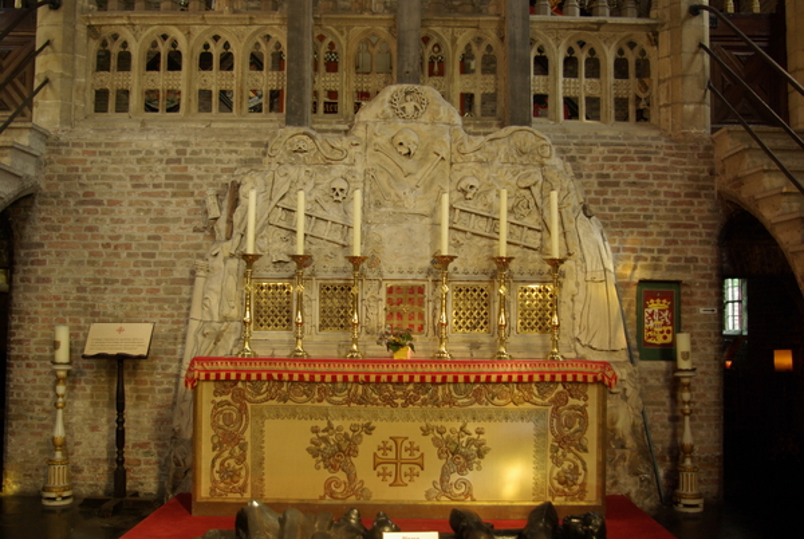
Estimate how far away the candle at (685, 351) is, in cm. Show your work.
Edges: (682, 332), (684, 370)
Physical size ≈ 28.4 cm
Apparent size = √((684 - 682)² + (370 - 332)²) = 38 px
Focal length ≈ 800 px
Depth = focal length · physical size / apparent size = 800 · 28.4 / 38 = 597.9 cm
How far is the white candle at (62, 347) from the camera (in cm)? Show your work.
Edges: (61, 324), (61, 364)
Physical size ≈ 28.4 cm
Apparent size = 364 - 324 = 40 px
Depth = focal length · physical size / apparent size = 800 · 28.4 / 40 = 568.0 cm
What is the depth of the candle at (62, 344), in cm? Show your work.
Edges: (63, 324), (61, 364)
Physical size ≈ 28.4 cm
Apparent size = √((63 - 61)² + (364 - 324)²) = 40 px
Depth = focal length · physical size / apparent size = 800 · 28.4 / 40 = 568.0 cm
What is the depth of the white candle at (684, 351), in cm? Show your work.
Edges: (682, 332), (684, 370)
Physical size ≈ 28.4 cm
Apparent size = √((684 - 682)² + (370 - 332)²) = 38 px
Depth = focal length · physical size / apparent size = 800 · 28.4 / 38 = 597.9 cm
